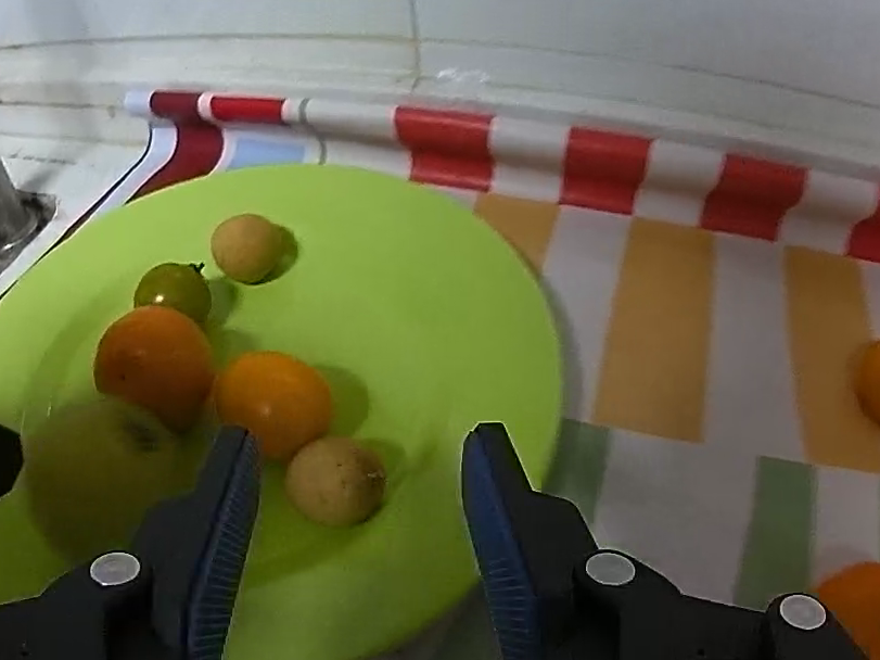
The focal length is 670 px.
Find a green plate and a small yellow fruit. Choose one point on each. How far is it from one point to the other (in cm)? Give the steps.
Green plate: at (425, 321), depth ~ 23.3 cm
Small yellow fruit: at (244, 243), depth ~ 25.4 cm
Difference in the image plane ~ 7.3 cm
Depth difference = 25.4 - 23.3 = 2.1 cm
Total distance = sqrt(difference in the image plane**2 + depth difference**2) = sqrt(7.3**2 + 2.1**2) = 7.6 cm
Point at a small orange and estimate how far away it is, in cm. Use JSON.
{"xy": [269, 395], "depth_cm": 18.8}
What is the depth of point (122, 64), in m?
0.357
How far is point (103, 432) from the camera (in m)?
0.163
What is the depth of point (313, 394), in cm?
19.5
